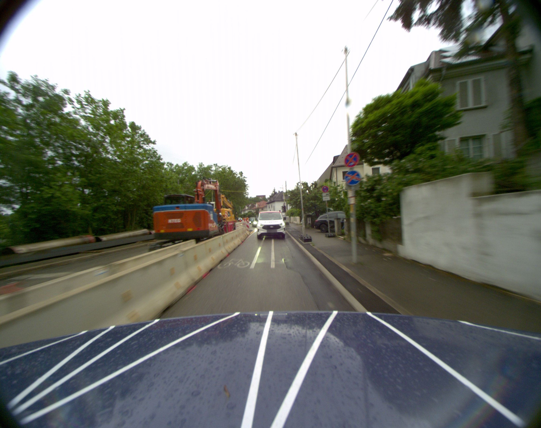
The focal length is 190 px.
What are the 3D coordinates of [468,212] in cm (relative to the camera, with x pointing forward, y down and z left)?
(351, -7, -363)

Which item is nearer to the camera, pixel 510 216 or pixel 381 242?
pixel 510 216

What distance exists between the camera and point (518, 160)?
592cm

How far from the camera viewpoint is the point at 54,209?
1050 centimetres

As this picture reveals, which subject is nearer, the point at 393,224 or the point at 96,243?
the point at 393,224

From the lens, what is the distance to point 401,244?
17.8 feet

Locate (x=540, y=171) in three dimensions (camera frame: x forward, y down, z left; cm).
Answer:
(378, -89, -535)

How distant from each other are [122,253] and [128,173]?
5735 millimetres

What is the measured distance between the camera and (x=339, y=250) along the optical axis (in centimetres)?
765

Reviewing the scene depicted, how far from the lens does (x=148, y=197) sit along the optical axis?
16.7 m

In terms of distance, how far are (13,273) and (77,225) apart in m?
7.09

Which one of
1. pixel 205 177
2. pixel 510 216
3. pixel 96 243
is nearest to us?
pixel 510 216

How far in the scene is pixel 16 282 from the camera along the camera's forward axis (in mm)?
5768

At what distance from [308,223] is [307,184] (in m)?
4.26

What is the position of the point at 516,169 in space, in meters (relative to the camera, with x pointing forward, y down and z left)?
(5.23, -1.28, -6.74)

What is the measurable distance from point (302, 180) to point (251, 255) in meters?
13.8

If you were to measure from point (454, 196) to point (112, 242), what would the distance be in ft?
50.5

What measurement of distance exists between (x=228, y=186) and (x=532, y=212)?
47131 mm

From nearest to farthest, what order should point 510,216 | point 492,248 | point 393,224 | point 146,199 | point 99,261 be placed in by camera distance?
point 510,216 → point 492,248 → point 393,224 → point 99,261 → point 146,199

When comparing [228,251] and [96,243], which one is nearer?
[228,251]

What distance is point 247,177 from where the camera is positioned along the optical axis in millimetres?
49404

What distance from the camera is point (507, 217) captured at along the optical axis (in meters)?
2.90

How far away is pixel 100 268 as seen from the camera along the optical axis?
7.10 meters
